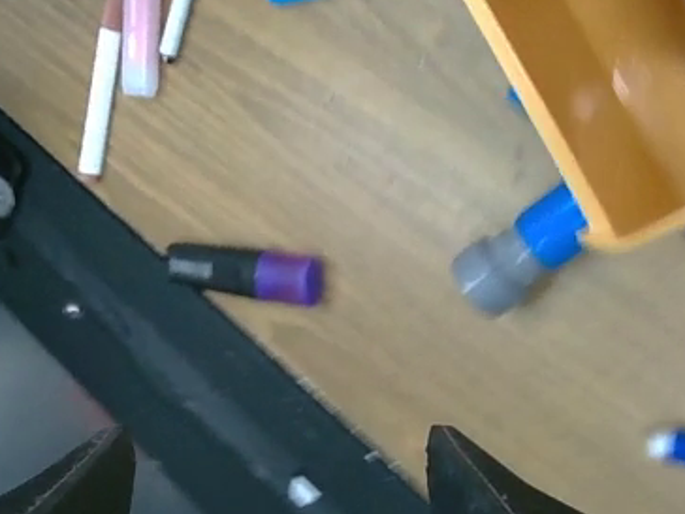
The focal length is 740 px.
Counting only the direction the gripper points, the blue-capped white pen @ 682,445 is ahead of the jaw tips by 7.5 cm.
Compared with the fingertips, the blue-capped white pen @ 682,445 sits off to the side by 15.5 cm to the right.
